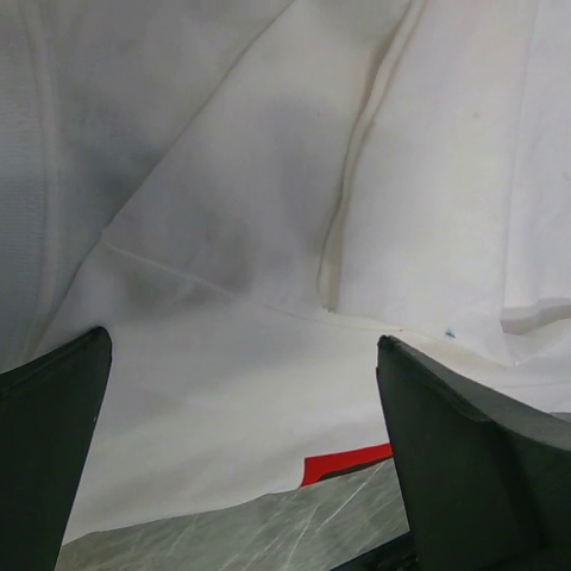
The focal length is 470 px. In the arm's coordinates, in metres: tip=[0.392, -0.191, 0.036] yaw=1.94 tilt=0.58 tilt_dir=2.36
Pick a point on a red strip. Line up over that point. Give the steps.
Red strip: pixel (345, 462)
Going straight down, the gripper lands at: (208, 301)
Error right in the picture ≈ 0.072 m
Error up in the picture ≈ -0.143 m
Picture right, in the arm's axes = (cos(yaw), sin(yaw)) = (cos(1.94), sin(1.94)) = (-0.361, 0.933)
Picture up, in the arm's axes = (-sin(yaw), cos(yaw)) = (-0.933, -0.361)
Move = error right × picture right + error up × picture up = 0.072 × (-0.361, 0.933) + (-0.143) × (-0.933, -0.361) = (0.107, 0.119) m
New position = tip + move = (0.392, -0.191) + (0.107, 0.119) = (0.499, -0.072) m
Distance to move = √(0.107² + 0.119²) = 0.160 m
Lined up before the move (within 0.02 m)? 0.160 ≥ 0.02, so no
